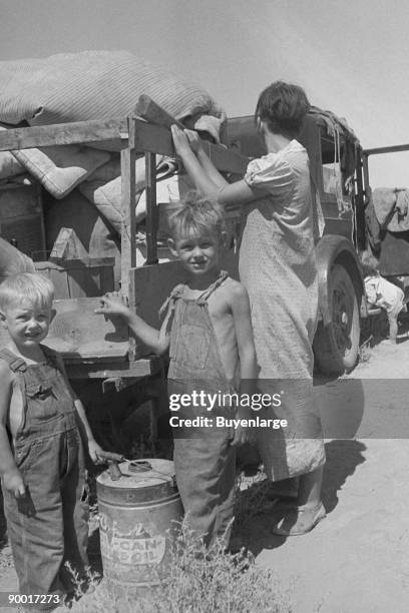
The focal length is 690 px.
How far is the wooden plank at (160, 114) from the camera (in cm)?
286.1
